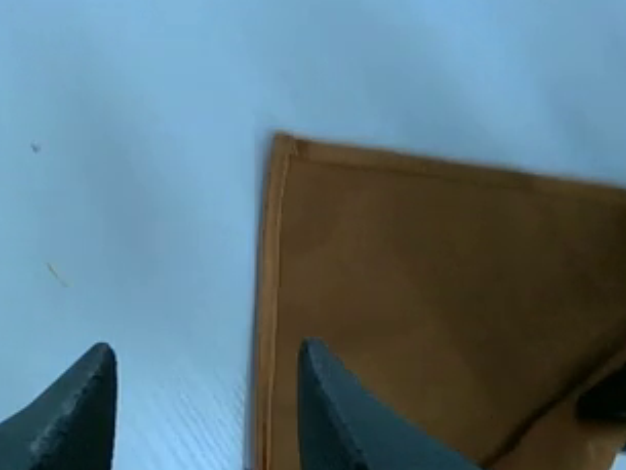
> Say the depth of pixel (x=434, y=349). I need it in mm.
Approx. 324 millimetres
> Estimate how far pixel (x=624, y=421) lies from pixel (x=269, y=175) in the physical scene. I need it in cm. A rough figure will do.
Approx. 16 centimetres
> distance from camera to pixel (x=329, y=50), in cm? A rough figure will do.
Approx. 34 centimetres
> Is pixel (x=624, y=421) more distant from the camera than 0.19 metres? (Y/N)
Y
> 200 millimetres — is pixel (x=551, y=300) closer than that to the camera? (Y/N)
N
